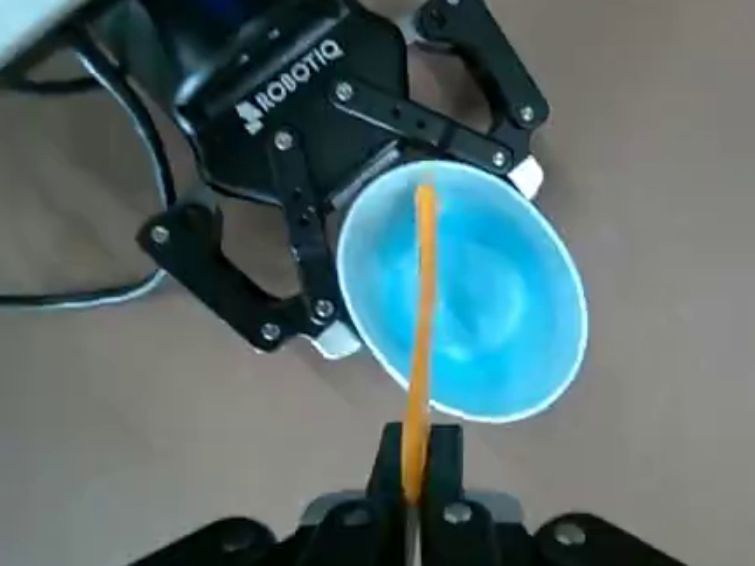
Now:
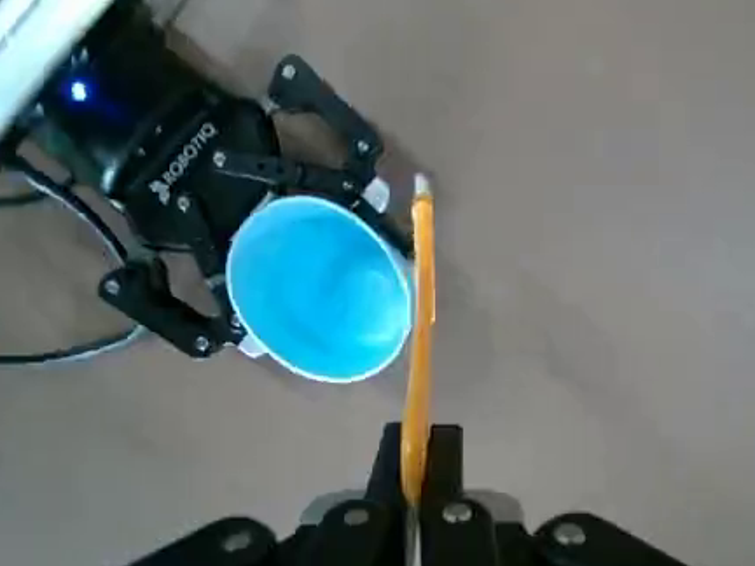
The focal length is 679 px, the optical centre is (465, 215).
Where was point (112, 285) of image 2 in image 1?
[160, 232]
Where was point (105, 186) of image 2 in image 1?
[181, 97]
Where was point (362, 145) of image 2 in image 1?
[527, 112]
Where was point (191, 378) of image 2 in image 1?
[212, 353]
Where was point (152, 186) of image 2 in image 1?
[240, 108]
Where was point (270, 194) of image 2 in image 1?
[391, 151]
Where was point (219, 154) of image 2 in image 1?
[344, 85]
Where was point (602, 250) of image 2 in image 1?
[741, 290]
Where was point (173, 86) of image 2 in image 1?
out of view
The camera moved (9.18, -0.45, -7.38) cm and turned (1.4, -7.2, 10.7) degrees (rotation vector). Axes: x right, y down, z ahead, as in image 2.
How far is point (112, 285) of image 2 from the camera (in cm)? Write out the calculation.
Match in image 1: (160, 232)
Lens distortion: small
With the camera's turn undone = (160, 232) rotated by (-1.4, 7.2, -10.7) degrees = (266, 294)
Shift in x = 266 − 112 = 154 px
Pixels from centre = 266 − 465 = -199 px
Depth = (focal length × move right − pixels from centre × move ahead) ÷ shift = (679 × 9.18 − (-199) × (-7.38)) ÷ 154 = (6233.22 − 1468.62) ÷ 154 = 4764.6 ÷ 154 = 30.9 cm
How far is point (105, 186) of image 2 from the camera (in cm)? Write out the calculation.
Match in image 1: (181, 97)
Lens distortion: small
With the camera's turn undone = (181, 97) rotated by (-1.4, 7.2, -10.7) degrees = (263, 163)
Shift in x = 263 − 105 = 158 px
Pixels from centre = 263 − 465 = -202 px
Depth = (focal length × move right − pixels from centre × move ahead) ÷ shift = (679 × 9.18 − (-202) × (-7.38)) ÷ 158 = (6233.22 − 1490.76) ÷ 158 = 4742.46 ÷ 158 = 30.0 cm
